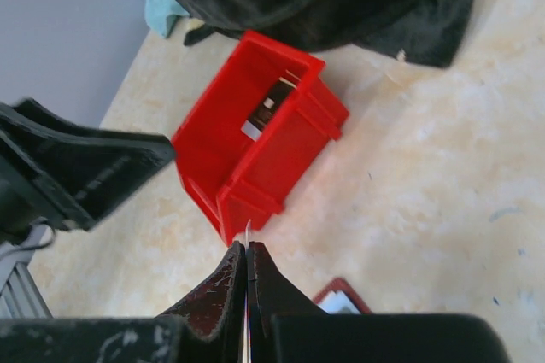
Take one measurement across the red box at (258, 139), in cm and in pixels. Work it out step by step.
True size ≈ 13.1 cm
Edges: (201, 95), (302, 174)
Size in pixels = √((302 − 201)² + (174 − 95)²) = 128 px
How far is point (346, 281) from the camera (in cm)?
29.9
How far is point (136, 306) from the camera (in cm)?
45.6
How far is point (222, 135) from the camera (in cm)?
40.3
